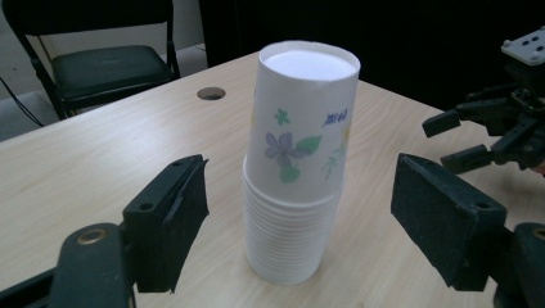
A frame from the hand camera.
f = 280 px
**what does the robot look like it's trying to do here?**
it seems to be moving in to grip the paper cups on the table.

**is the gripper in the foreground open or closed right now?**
it's open

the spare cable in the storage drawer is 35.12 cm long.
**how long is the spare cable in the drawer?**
35.12 cm

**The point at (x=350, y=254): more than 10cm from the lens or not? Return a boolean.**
True

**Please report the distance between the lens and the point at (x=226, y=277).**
The camera sees the point at (x=226, y=277) at a depth of 24.3cm.

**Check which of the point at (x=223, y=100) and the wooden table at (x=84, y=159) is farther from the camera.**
Between the point at (x=223, y=100) and the wooden table at (x=84, y=159), the one lying at greater depth is the point at (x=223, y=100).

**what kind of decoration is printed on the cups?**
there's a purplish flower with green leaves printed on the white surface.

